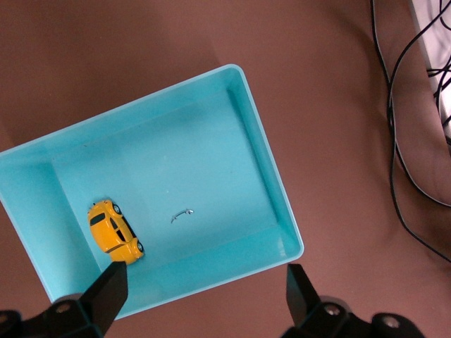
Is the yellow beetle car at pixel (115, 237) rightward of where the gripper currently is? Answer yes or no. No.
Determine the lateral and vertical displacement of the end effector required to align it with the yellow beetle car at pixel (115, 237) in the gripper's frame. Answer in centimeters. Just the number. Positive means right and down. [-14.9, 6.5]
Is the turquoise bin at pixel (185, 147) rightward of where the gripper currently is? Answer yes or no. No.
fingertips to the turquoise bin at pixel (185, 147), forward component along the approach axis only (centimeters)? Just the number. 25.7
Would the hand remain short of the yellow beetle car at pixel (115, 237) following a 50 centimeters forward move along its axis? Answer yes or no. No.
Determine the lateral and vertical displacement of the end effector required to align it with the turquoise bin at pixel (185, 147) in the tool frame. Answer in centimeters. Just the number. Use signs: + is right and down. [-4.9, -6.4]
